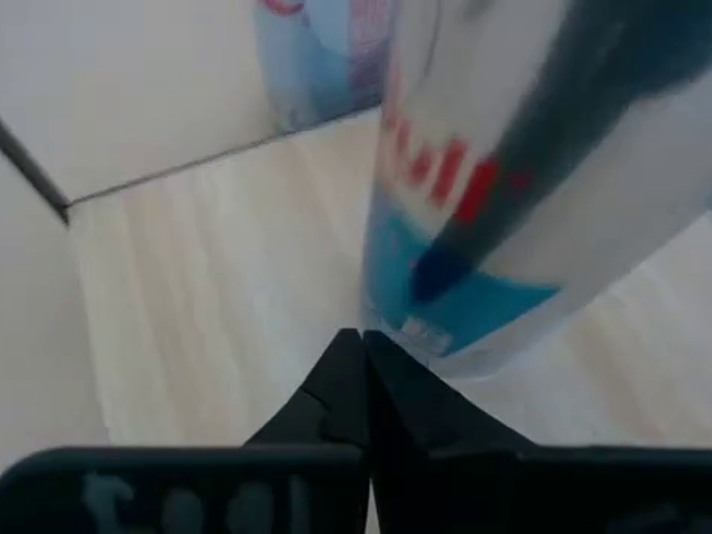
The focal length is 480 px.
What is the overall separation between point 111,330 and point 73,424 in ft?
0.204

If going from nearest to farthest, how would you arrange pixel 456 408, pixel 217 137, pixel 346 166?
1. pixel 456 408
2. pixel 346 166
3. pixel 217 137

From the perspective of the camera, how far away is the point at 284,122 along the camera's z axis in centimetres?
23.0

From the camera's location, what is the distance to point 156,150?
243 mm

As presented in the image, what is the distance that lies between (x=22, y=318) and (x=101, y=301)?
8.0 centimetres

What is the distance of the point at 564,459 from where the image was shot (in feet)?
0.121

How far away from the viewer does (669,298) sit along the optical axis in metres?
0.157

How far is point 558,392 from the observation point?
143mm

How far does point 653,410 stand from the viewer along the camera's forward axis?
142 millimetres

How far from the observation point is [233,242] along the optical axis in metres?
0.160

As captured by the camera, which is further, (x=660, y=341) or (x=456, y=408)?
(x=660, y=341)

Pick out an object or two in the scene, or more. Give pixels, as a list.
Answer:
- can (487, 223)

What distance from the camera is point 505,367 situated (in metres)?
0.143

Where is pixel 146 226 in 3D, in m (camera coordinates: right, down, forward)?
(-0.073, -0.014, 0.161)

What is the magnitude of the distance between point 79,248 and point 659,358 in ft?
0.612

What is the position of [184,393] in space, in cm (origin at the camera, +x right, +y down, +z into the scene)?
(-5.0, 3.7, 13.6)

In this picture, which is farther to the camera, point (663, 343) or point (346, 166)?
point (346, 166)

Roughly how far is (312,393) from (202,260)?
0.317 ft
